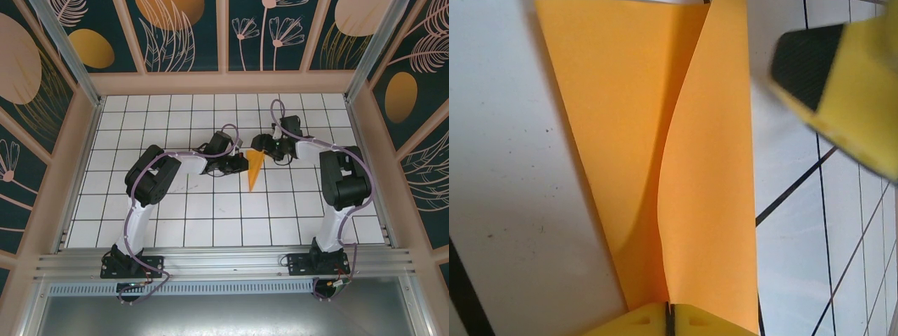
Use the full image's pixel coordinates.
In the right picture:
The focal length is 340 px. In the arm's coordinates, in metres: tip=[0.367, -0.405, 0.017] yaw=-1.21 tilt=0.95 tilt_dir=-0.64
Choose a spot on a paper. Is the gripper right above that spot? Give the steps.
Paper: pixel (710, 189)
Going straight down, the gripper lands at: (651, 315)
Error right in the picture ≈ 0.024 m
Error up in the picture ≈ 0.037 m
Picture right, in the arm's axes = (cos(yaw), sin(yaw)) = (cos(-1.21), sin(-1.21)) = (0.353, -0.936)
Picture up, in the arm's axes = (-sin(yaw), cos(yaw)) = (0.936, 0.353)
Move = error right · picture right + error up · picture up = 0.024 · (0.353, -0.936) + 0.037 · (0.936, 0.353) = (0.043, -0.009) m
New position = tip + move = (0.367, -0.405) + (0.043, -0.009) = (0.410, -0.414) m
Length of the move = √(0.043² + (-0.009)²) = 0.044 m
Lined up (within 0.02 m)? 0.044 ≥ 0.02, so no
